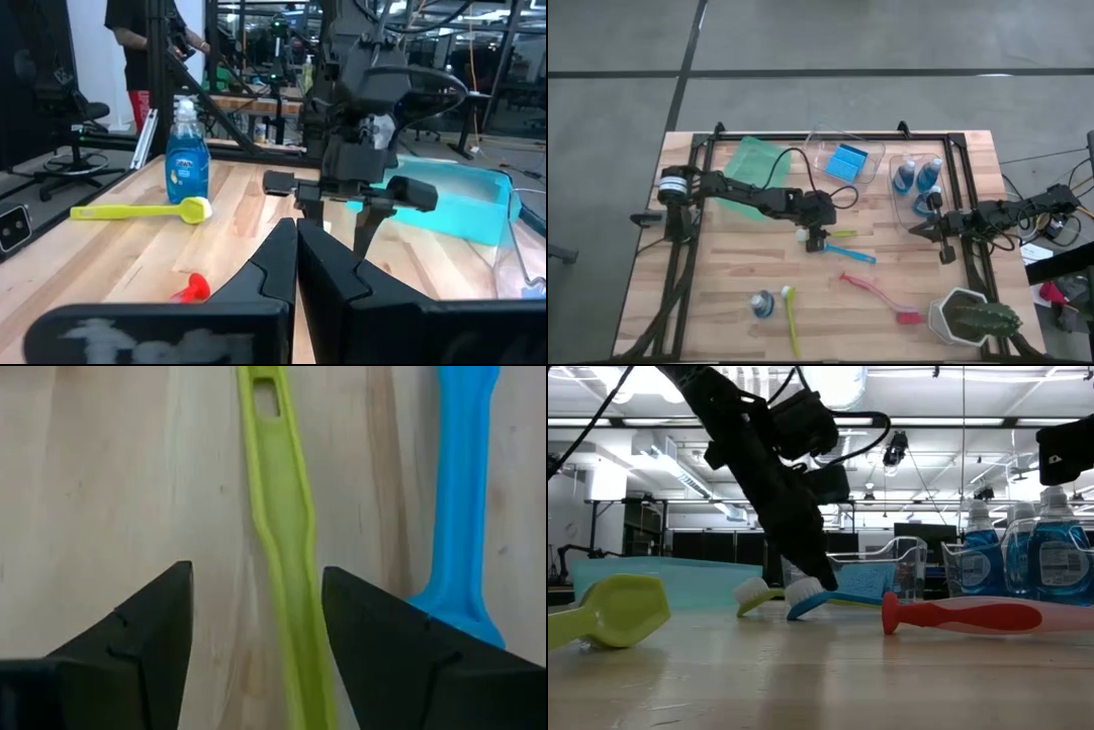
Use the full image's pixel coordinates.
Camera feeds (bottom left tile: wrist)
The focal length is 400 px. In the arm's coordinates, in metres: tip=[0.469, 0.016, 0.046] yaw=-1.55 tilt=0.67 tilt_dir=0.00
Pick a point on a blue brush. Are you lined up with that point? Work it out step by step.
Blue brush: at (467, 449)
Going straight down, the gripper lands at: (254, 595)
Gap right in the picture ~ 0.073 m
Gap up in the picture ~ 0.047 m
Picture right, in the arm's axes = (cos(yaw), sin(yaw)) = (cos(-1.55), sin(-1.55)) = (0.021, -1.000)
Picture up, in the arm's axes = (-sin(yaw), cos(yaw)) = (1.000, 0.021)
Move = gap right * picture right + gap up * picture up = 0.073 * (0.021, -1.000) + 0.047 * (1.000, 0.021) = (0.049, -0.072) m
Goal = tip + move = (0.469, 0.016) + (0.049, -0.072) = (0.518, -0.056) m
Distance to move = sqrt(0.049**2 + (-0.072)**2) = 0.087 m
Lined up (within 0.02 m)? 0.087 >= 0.02, so no
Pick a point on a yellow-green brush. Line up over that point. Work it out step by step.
Yellow-green brush: at (277, 498)
Going straight down, the gripper lands at: (254, 595)
Gap right in the picture ~ 0.009 m
Gap up in the picture ~ 0.032 m
Picture right, in the arm's axes = (cos(yaw), sin(yaw)) = (cos(-1.55), sin(-1.55)) = (0.021, -1.000)
Picture up, in the arm's axes = (-sin(yaw), cos(yaw)) = (1.000, 0.021)
Move = gap right * picture right + gap up * picture up = 0.009 * (0.021, -1.000) + 0.032 * (1.000, 0.021) = (0.032, -0.008) m
Goal = tip + move = (0.469, 0.016) + (0.032, -0.008) = (0.501, 0.008) m
Distance to move = sqrt(0.032**2 + (-0.008)**2) = 0.033 m
Lined up before the move (within 0.02 m)? 0.033 >= 0.02, so no
